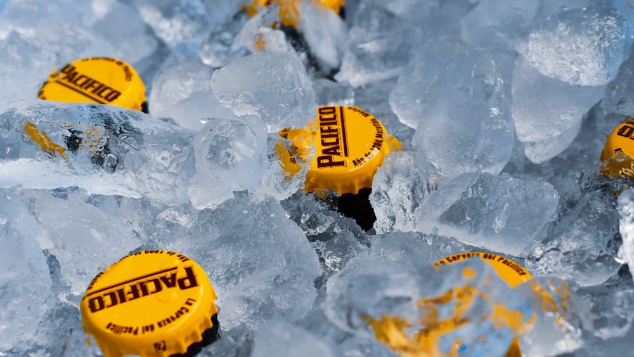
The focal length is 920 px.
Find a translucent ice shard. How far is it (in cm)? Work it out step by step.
Location: (267, 89)
Opposite edges: (213, 75), (314, 103)
Apparent span = sqrt((314 - 213)^2 + (103 - 75)^2) = 105 px
True span ≈ 2.8 cm
Distance from the camera = focal length * true span / apparent span = 920 * 2.8 / 105 = 24.5 cm
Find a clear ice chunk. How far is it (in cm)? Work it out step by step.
Location: (251, 260)
Opposite edges: (181, 211), (309, 309)
Apparent span = sqrt((309 - 181)^2 + (309 - 211)^2) = 161 px
True span ≈ 4.0 cm
Distance from the camera = focal length * true span / apparent span = 920 * 4.0 / 161 = 22.9 cm
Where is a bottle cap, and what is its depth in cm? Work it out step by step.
Location: (336, 149)
Opposite edges: (279, 156), (400, 142)
Apparent span = sqrt((400 - 279)^2 + (156 - 142)^2) = 122 px
True span ≈ 3.2 cm
Distance from the camera = focal length * true span / apparent span = 920 * 3.2 / 122 = 24.1 cm
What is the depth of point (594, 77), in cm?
25.0
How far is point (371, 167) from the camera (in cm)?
23.8
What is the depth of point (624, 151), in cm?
23.5
